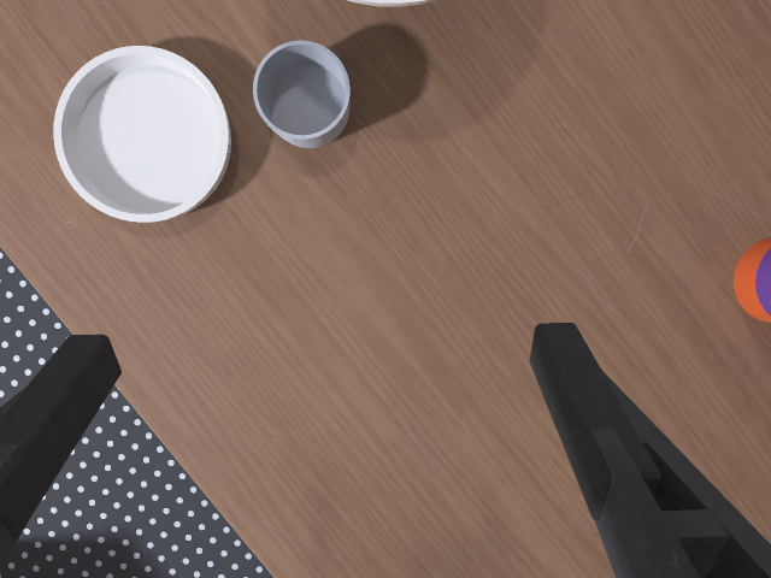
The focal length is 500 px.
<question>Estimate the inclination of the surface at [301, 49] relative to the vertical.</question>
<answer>~4°</answer>
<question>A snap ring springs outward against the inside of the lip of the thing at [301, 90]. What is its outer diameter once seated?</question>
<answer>~4 centimetres</answer>
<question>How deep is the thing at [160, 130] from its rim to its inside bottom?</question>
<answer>~1 centimetre</answer>
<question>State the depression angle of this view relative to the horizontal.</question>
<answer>~87°</answer>
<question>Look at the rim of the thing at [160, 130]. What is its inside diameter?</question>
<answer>~7 centimetres</answer>
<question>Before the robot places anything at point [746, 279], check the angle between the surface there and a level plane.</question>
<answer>~90°</answer>
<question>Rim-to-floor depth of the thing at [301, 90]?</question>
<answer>~2 centimetres</answer>
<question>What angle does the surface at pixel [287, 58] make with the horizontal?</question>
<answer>~87°</answer>
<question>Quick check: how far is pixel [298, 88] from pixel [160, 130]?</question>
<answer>~7 centimetres</answer>
